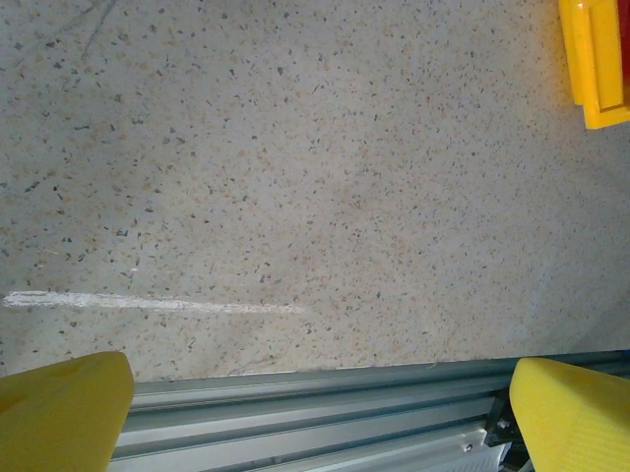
| lens-to-surface at column 155, row 66 distance | 0.184 meters |
| depth reading for the surface at column 518, row 353 | 0.430 meters |
| camera-nearest of the surface at column 499, row 349 and the surface at column 549, row 86 | the surface at column 549, row 86 |
| range delta the surface at column 220, row 346 minus the surface at column 40, row 413 | 0.177 meters |
| the surface at column 123, row 275 distance from lens | 0.202 meters |
| estimated 3D distance, the surface at column 549, row 86 to the surface at column 123, row 275 | 0.368 meters |
